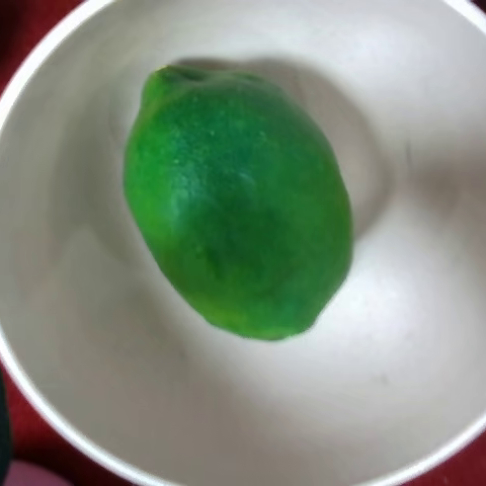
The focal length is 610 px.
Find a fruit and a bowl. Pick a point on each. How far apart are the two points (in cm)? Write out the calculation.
Fruit: at (238, 197), depth: about 16.2 cm
Bowl: at (438, 254), depth: about 21.2 cm
Gap in the image plane: about 7.1 cm
Depth gap = 21.2 - 16.2 = 5.0 cm
Straight-line distance = sqrt(gap in the image plane^2 + depth gap^2) = sqrt(7.1^2 + 5.0^2) = 8.7 cm
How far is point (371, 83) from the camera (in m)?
0.20
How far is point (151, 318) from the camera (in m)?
0.22
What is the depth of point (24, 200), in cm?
16.0
